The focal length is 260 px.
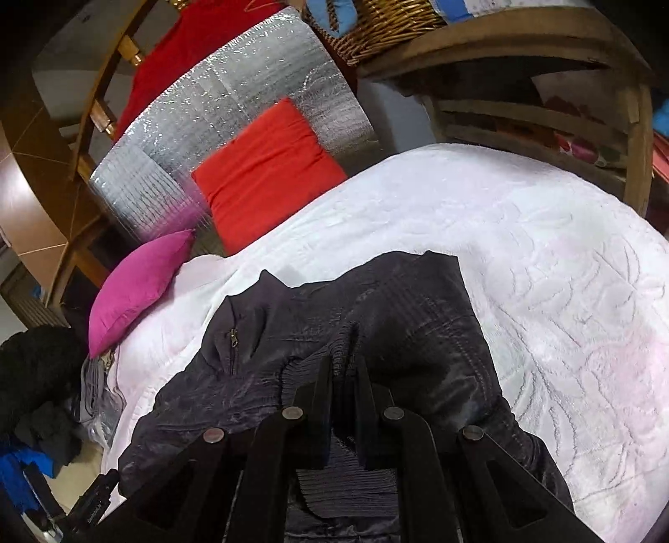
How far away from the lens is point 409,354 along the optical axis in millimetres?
156

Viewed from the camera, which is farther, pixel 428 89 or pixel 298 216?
pixel 428 89

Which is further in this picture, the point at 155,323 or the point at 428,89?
the point at 428,89

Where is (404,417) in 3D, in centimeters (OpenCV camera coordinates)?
(2.1, 4.0, 7.4)

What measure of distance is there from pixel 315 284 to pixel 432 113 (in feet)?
2.714

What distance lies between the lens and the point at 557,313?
6.06 inches

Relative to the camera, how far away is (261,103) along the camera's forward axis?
0.619 meters

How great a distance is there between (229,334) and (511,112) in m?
0.772

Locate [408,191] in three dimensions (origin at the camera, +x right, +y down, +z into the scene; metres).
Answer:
(0.115, -0.170, 0.392)

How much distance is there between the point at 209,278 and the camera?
0.532 metres

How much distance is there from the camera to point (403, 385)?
0.478ft

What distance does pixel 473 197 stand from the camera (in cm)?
29.9

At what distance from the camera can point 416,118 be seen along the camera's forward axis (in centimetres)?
75.0

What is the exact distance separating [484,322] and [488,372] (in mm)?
78

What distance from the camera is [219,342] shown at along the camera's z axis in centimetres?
33.0

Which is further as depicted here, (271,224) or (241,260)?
(271,224)

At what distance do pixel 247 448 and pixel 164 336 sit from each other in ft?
1.840

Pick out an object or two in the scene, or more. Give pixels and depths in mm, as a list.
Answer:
- white blanket (543,250): 194 mm
